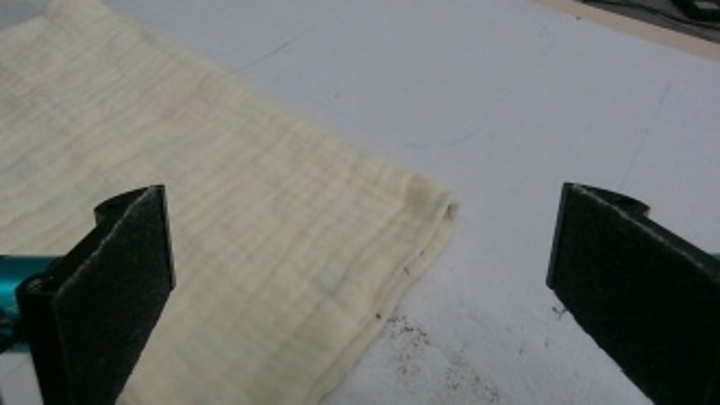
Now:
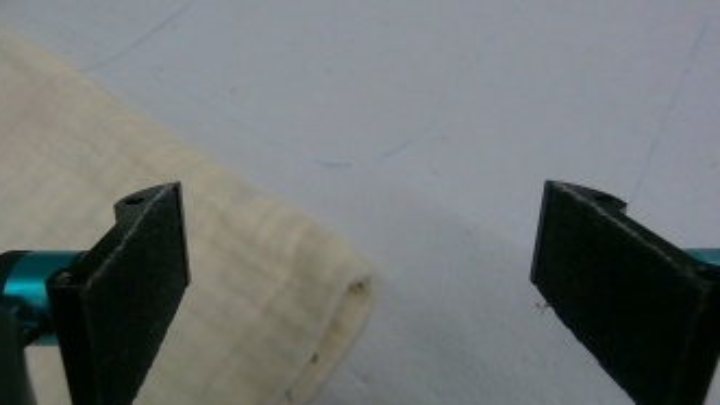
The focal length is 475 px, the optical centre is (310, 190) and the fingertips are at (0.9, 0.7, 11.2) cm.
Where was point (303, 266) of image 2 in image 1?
[413, 197]
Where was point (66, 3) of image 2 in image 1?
[206, 26]
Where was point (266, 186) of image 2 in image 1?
[376, 152]
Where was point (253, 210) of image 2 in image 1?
[374, 163]
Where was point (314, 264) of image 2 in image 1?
[422, 194]
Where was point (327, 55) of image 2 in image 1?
[406, 78]
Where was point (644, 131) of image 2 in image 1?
[628, 146]
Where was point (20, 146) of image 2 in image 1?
[192, 115]
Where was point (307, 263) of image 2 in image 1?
[417, 195]
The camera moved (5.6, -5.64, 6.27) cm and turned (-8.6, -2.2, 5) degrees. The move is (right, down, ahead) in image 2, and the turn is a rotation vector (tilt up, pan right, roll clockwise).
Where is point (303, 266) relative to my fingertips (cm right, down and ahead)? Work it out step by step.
Match in image 1: (413, 197)
Lens distortion: small
Without the rotation = (413, 197) rotated by (8.6, 2.2, -5) degrees = (431, 115)
Parallax in y = 115 − 266 = -151 px
Pixels from centre = 115 − 190 = -75 px
Depth = (focal length × move down − pixels from centre × move ahead) ÷ parallax = (475 × (-5.64) − (-75) × 6.27) ÷ (-151) = (-2679 − (-470.25)) ÷ (-151) = -2208.75 ÷ (-151) = 14.6 cm
Right of the camera = (x − centre x) × depth ÷ focal length = (303 − 310) × 14.6 ÷ 475 = -0.2 cm
Down from the camera = (y − centre y) × depth ÷ focal length = (266 − 190) × 14.6 ÷ 475 = 2.3 cm
From the fingertips = (right, down, depth) − fingertips = (-0.2, 2.3, 14.6) − (0.9, 0.7, 11.2) = (-1.1, 1.6, 3.4) cm
Is that point where the fingertips would close? no
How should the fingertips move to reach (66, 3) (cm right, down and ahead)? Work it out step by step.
Match in image 1: (206, 26)
Lens distortion: small
Without the rotation = (206, 26) rotated by (8.6, 2.2, -5) degrees = (201, -47)
Parallax in x = 201 − 66 = 135 px
Pixels from centre = 201 − 310 = -109 px
Depth = (focal length × move right − pixels from centre × move ahead) ÷ parallax = (475 × 5.6 − (-109) × 6.27) ÷ 135 = (2660 − (-683.43)) ÷ 135 = 3343.43 ÷ 135 = 24.8 cm
Right of the camera ≈ -12.9 cm
Down from the camera ≈ -9.9 cm
From the fingertips = (right, down, depth) − fingertips = (-12.9, -9.9, 24.8) − (0.9, 0.7, 11.2) = (-13.8, -10.6, 13.6) cm
Is that point where the fingertips would close? no
